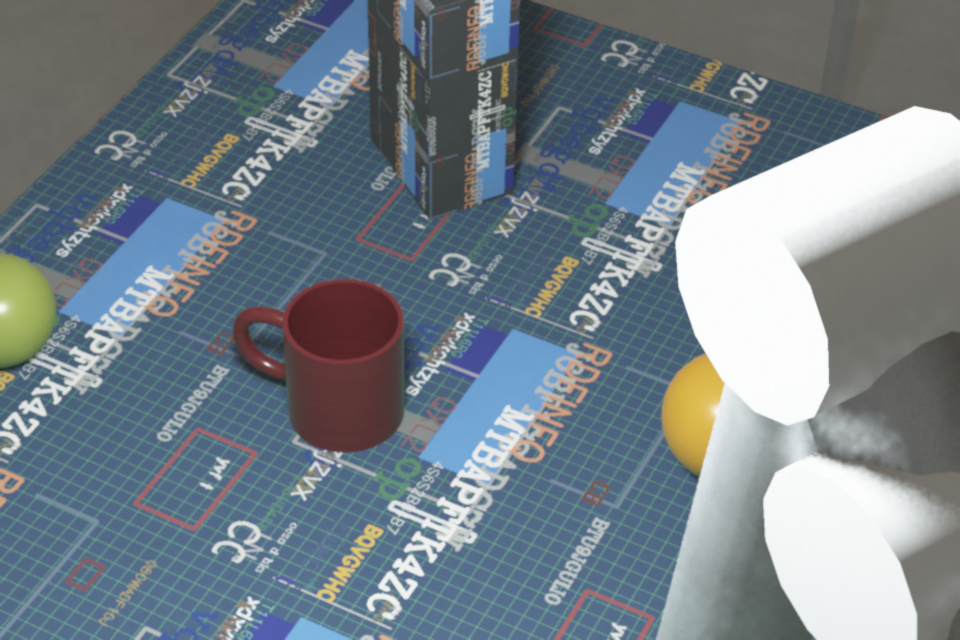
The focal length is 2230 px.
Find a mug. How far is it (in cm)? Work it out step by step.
Position in the image: (330, 387)
Edge pixels: (304, 289), (362, 450)
Size in pixels = √((362 - 304)² + (450 - 289)²) = 171 px
Actual size ≈ 10.1 cm
Distance = focal length × actual size / size in pixels = 2230 × 10.1 / 171 = 131.7 cm
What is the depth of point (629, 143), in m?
1.52
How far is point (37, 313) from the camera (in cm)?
133.1
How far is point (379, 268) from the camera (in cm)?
143.1
